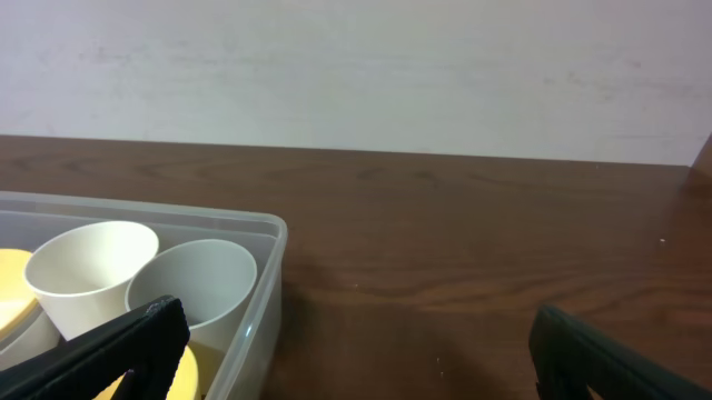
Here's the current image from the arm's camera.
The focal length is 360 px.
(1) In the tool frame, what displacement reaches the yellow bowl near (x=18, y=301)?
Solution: The gripper should go 215 mm to the left, 84 mm down and 108 mm forward.
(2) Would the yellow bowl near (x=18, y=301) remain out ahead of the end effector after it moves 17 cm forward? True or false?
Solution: False.
